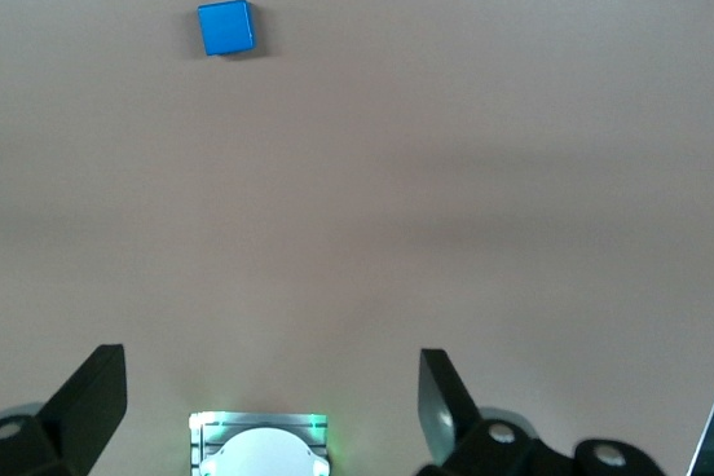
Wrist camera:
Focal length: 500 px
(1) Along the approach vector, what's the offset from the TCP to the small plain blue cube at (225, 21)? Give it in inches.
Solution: 14.5
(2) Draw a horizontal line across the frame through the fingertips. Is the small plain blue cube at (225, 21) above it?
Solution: yes
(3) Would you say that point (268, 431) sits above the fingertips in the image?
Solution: no
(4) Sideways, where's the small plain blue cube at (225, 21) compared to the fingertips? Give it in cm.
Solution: left by 7.2
